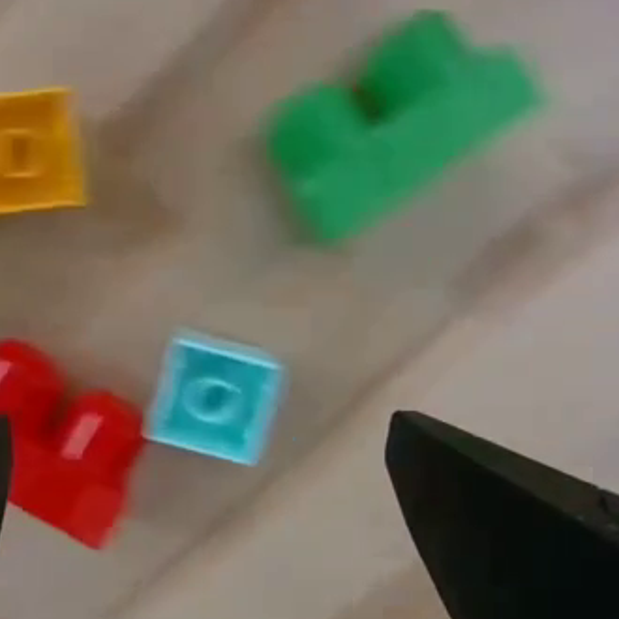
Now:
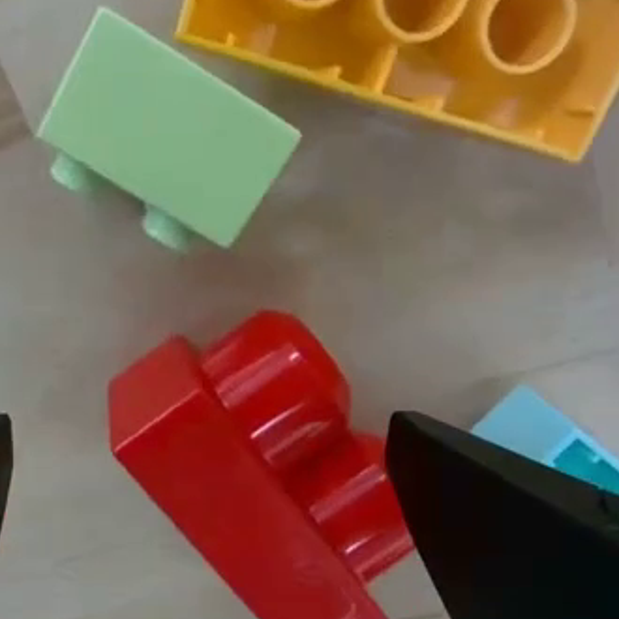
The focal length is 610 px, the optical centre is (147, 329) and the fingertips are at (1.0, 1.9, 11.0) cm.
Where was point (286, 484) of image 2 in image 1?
[38, 442]
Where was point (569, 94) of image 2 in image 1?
[63, 173]
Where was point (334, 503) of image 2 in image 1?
[75, 444]
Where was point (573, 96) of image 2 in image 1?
[63, 173]
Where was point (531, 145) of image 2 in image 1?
[53, 205]
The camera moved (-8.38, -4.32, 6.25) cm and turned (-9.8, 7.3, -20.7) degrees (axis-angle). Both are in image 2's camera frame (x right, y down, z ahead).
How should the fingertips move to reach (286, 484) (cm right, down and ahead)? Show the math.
Match in image 1: (38, 442)
Lens distortion: small
Without the rotation = (38, 442) rotated by (9.8, -7.3, 20.7) degrees = (-57, 280)
Disparity in x = -57 - 286 = -343 px
Pixels from centre = -57 - 147 = -204 px
Depth = (focal length × move right - pixels from centre × move ahead) / disparity = (610 × (-8.38) - (-204) × 6.25) / (-343) = (-5111.8 - (-1275)) / (-343) = -3836.8 / (-343) = 11.2 cm
Right of the camera = (x - centre x) × depth / focal length = (286 - 147) × 11.2 / 610 = 2.6 cm
Down from the camera = (y - centre y) × depth / focal length = (484 - 329) × 11.2 / 610 = 2.8 cm
From the fingertips = (right, down, depth) - fingertips = (2.6, 2.8, 11.2) - (1.0, 1.9, 11.0) = (1.6, 0.9, 0.2) cm
Between the fingers? yes
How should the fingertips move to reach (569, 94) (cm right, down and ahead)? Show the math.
Match in image 1: (63, 173)
Lens distortion: small
Without the rotation = (63, 173) rotated by (9.8, -7.3, 20.7) degrees = (62, 16)
Disparity in x = 62 - 569 = -507 px
Pixels from centre = 62 - 147 = -85 px
Depth = (focal length × move right - pixels from centre × move ahead) / disparity = (610 × (-8.38) - (-85) × 6.25) / (-507) = (-5111.8 - (-531.25)) / (-507) = -4580.55 / (-507) = 9.0 cm
Right of the camera = (x - centre x) × depth / focal length = (569 - 147) × 9.0 / 610 = 6.2 cm
Down from the camera = (y - centre y) × depth / focal length = (94 - 329) × 9.0 / 610 = -3.5 cm
From the fingertips = (right, down, depth) - fingertips = (6.2, -3.5, 9.0) - (1.0, 1.9, 11.0) = (5.2, -5.4, -2.0) cm
Between the fingers? no
